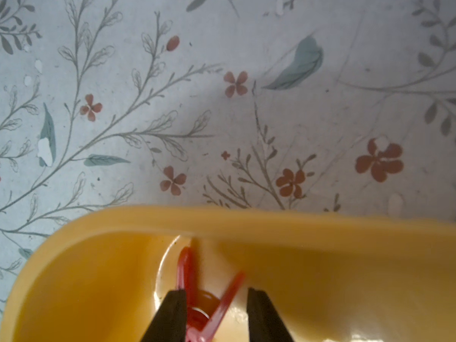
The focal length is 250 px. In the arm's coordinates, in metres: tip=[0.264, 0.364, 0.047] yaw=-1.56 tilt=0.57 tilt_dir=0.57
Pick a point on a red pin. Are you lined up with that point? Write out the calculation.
Red pin: pixel (201, 336)
Going straight down, the gripper lands at: (234, 278)
Error right in the picture ≈ -0.013 m
Error up in the picture ≈ -0.024 m
Picture right, in the arm's axes = (cos(yaw), sin(yaw)) = (cos(-1.56), sin(-1.56)) = (0.011, -1.000)
Picture up, in the arm's axes = (-sin(yaw), cos(yaw)) = (1.000, 0.011)
Move = error right * picture right + error up * picture up = -0.013 * (0.011, -1.000) + (-0.024) * (1.000, 0.011) = (-0.024, 0.013) m
Goal = tip + move = (0.264, 0.364) + (-0.024, 0.013) = (0.240, 0.377) m
Distance to move = sqrt((-0.024)^2 + 0.013^2) = 0.027 m
Lined up (within 0.02 m)? 0.027 >= 0.02, so no
